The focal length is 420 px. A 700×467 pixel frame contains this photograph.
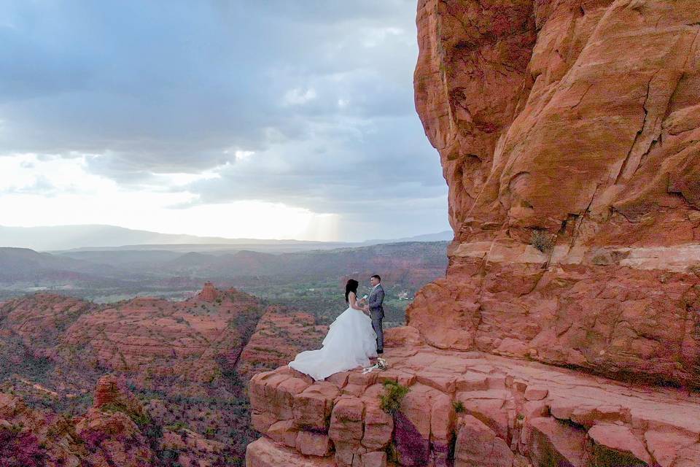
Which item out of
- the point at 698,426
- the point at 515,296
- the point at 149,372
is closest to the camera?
the point at 698,426

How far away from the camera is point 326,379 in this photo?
34.9 feet

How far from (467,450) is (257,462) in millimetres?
5171

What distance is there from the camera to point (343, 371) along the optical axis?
10.7 meters

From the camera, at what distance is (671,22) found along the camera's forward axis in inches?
343

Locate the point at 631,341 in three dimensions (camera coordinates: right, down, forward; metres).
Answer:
(5.76, 2.20, 8.56)

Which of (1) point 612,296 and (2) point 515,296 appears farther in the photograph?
(2) point 515,296

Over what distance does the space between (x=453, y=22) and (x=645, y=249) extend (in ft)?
28.8

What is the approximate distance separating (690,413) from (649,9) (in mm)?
8065

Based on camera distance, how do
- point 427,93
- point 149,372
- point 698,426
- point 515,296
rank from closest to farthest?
1. point 698,426
2. point 515,296
3. point 427,93
4. point 149,372

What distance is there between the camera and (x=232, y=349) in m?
39.4

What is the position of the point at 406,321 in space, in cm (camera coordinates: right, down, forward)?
(182, 283, 1345)

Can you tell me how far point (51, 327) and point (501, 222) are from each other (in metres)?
49.9

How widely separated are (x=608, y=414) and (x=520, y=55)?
1005 centimetres

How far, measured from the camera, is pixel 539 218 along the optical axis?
34.4 feet

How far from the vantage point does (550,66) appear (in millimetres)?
10875

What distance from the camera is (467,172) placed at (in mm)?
14914

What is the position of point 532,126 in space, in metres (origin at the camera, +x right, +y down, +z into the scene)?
(4.57, -2.67, 10.45)

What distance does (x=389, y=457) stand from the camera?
9.24 m

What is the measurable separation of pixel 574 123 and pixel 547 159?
0.96 meters

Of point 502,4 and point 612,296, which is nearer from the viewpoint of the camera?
point 612,296

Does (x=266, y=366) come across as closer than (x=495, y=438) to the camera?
No

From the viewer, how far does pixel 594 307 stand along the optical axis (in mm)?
9133
